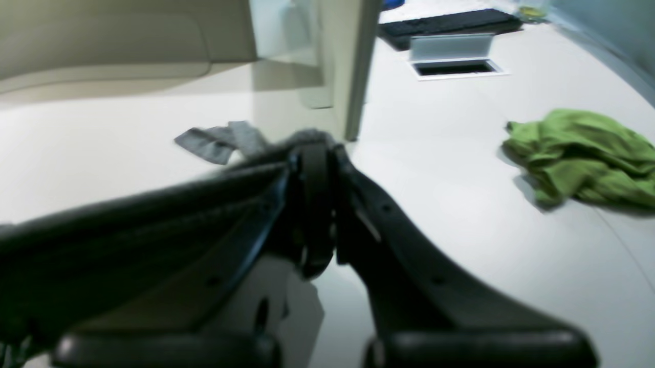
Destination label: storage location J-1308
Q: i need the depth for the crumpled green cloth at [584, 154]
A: 41.2 cm
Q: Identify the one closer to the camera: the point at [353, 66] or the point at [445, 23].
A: the point at [353, 66]
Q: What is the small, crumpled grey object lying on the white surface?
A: It appears to be a piece of grey cloth.
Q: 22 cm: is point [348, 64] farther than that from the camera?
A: yes
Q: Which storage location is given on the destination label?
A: J-1308
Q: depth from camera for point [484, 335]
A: 3.9 cm
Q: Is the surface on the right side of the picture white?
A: Yes, it is white.
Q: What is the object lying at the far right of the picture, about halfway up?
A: A crumpled green cloth
